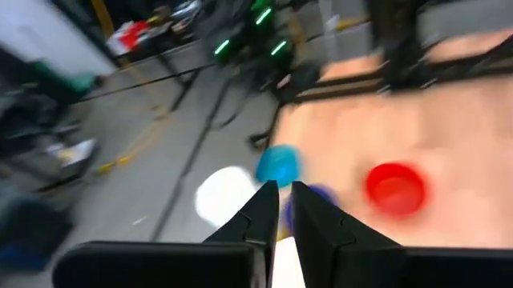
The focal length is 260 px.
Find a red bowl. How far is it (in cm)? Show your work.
Position in the image: (394, 182)
Edge pixels: (395, 162), (395, 215)
Size in the image = 215 - 162 = 53 px
Physical size: about 10.7 cm
Depth = focal length * physical size / size in the image = 260 * 10.7 / 53 = 52.5 cm
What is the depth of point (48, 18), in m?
3.579
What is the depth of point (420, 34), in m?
0.614
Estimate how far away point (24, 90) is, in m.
2.711
